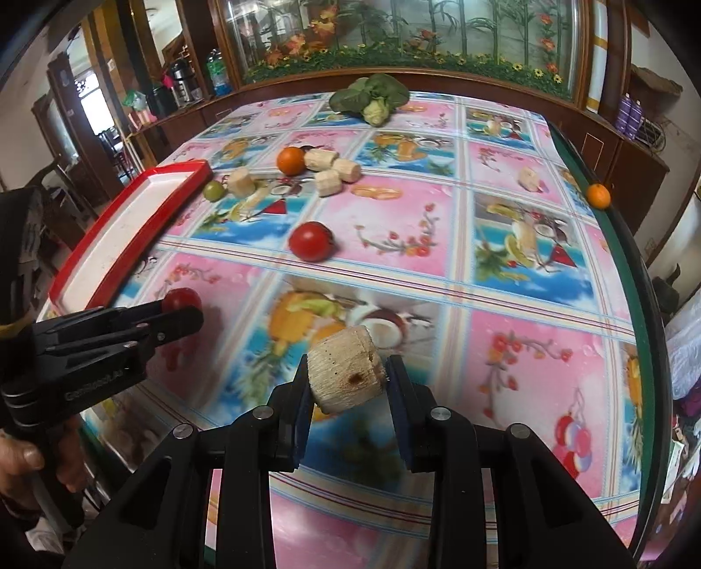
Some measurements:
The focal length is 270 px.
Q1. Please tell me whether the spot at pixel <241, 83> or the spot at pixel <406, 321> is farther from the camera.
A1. spot at pixel <241, 83>

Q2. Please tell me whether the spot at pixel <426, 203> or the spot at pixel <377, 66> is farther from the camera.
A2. spot at pixel <377, 66>

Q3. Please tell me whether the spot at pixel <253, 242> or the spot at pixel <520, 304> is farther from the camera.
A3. spot at pixel <253, 242>

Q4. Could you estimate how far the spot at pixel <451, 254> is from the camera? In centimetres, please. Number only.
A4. 20.1

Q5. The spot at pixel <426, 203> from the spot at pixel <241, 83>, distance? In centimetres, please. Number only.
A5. 153.0

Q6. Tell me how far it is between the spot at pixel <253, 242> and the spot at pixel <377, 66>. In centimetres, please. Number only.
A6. 121.3

